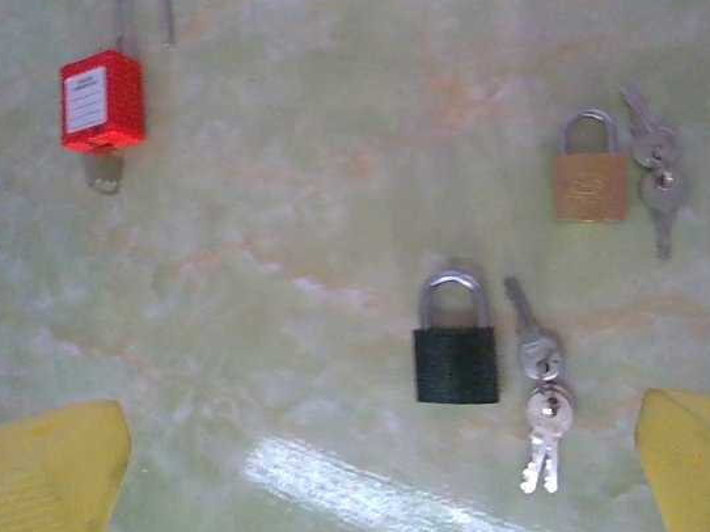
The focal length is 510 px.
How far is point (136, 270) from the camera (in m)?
0.267
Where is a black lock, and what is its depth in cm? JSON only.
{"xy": [453, 357], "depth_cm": 19.4}
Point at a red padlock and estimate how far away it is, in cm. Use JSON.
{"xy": [101, 102], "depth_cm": 25.6}
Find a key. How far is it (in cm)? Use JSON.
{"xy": [539, 347], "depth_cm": 19.4}
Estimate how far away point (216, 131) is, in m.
0.255
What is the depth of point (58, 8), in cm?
30.3
